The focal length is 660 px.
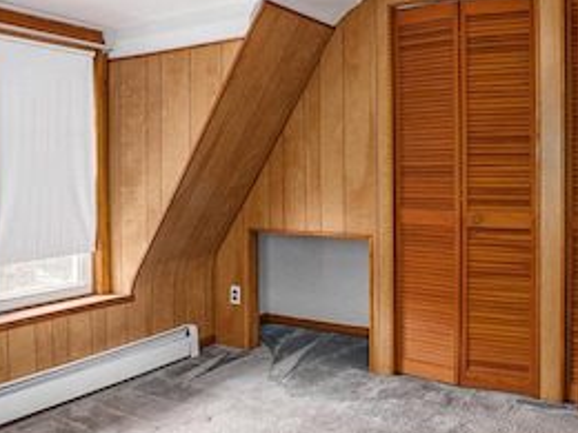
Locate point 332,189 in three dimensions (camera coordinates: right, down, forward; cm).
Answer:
(24, -16, 379)

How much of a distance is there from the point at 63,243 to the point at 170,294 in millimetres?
781

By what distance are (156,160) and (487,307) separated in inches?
75.0

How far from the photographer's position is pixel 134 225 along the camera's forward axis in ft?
12.1

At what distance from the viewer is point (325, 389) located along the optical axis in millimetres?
3502

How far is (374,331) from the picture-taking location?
3747 millimetres

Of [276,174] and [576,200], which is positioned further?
[276,174]

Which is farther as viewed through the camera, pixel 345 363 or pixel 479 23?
pixel 345 363

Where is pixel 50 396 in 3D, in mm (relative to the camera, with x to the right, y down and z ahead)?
(-1162, 865, 3183)

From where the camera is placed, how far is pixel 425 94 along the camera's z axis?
3.49 m

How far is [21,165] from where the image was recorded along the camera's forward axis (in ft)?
10.7

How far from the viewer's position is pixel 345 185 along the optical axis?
3739 mm

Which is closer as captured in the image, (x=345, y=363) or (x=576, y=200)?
(x=576, y=200)

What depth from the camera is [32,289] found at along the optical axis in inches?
135

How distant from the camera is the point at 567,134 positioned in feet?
10.5

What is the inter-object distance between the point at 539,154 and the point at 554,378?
1096mm

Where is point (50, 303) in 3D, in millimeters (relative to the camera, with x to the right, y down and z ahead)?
(-1288, 459, 3501)

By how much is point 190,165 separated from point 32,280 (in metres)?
1.04

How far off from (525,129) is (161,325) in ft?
7.60

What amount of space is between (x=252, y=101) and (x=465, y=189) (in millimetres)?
1210

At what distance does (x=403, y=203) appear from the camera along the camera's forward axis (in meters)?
3.62
